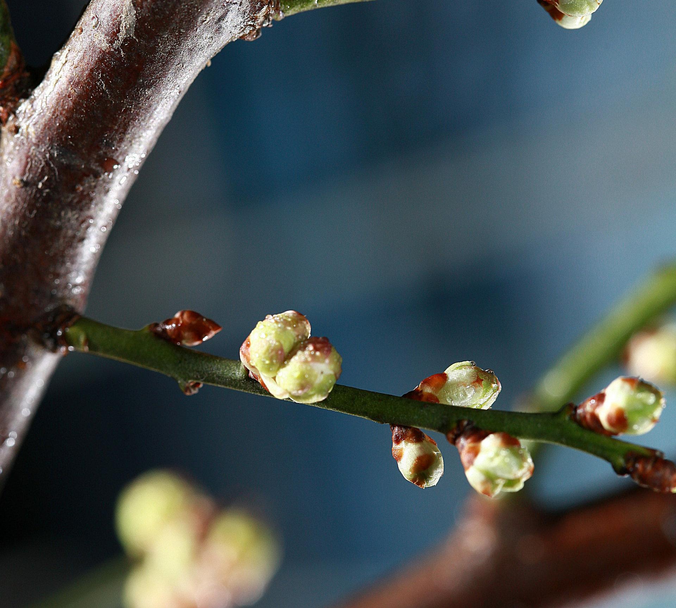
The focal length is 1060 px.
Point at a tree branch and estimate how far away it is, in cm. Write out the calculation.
Position in the image: (344, 398)
Edge pixels: (64, 333), (652, 455)
Span in pixels = sqrt((652 - 64)**2 + (455 - 333)**2) = 601 px
True span ~ 4.3 cm
Distance from the camera = focal length * true span / span in pixels = 1060 * 4.3 / 601 = 7.6 cm
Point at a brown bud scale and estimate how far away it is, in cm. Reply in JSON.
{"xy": [186, 329], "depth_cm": 8.2}
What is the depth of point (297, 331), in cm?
7.7
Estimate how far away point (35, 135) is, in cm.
8.3
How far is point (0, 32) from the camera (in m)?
0.08
